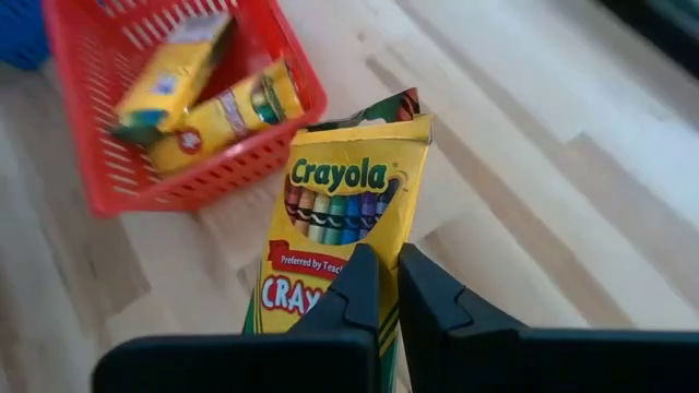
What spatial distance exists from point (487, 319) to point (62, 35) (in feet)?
0.812

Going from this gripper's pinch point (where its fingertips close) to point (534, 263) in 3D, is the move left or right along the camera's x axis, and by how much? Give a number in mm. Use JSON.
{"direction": "right", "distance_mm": 77}

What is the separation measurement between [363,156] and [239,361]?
0.087 meters

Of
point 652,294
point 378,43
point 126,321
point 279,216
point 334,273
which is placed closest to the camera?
point 334,273

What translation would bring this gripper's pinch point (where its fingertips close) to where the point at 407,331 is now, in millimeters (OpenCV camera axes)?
(1, 12, -28)

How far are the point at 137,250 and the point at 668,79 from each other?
0.316m

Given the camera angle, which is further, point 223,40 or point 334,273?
point 223,40

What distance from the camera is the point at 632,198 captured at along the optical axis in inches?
7.05

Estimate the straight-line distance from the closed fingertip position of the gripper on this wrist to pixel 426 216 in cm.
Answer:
8.4

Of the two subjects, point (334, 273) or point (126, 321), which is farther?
point (126, 321)

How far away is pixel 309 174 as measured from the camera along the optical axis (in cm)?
13.0

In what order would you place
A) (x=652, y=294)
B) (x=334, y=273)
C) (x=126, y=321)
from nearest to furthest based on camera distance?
(x=334, y=273) < (x=652, y=294) < (x=126, y=321)

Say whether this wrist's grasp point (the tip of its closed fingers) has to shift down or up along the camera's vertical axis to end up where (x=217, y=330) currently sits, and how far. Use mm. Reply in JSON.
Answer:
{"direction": "down", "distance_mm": 51}

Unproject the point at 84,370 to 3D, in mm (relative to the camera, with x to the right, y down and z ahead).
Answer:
(-143, 91, 184)

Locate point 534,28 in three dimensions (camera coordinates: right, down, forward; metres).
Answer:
(0.110, -0.104, 0.219)

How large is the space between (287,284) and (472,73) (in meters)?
0.167

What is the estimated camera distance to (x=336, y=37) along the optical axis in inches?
9.25

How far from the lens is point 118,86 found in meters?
0.206

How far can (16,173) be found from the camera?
0.227 metres

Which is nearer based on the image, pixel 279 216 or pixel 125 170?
pixel 279 216

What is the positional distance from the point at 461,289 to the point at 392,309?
0.024 metres

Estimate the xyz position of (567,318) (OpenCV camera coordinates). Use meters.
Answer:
(0.099, 0.057, 0.165)

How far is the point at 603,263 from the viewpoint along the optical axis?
0.171 metres

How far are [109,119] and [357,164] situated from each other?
0.149 m

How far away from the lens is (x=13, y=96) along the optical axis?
248mm

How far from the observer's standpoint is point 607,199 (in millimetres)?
180

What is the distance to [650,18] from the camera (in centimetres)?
20.7
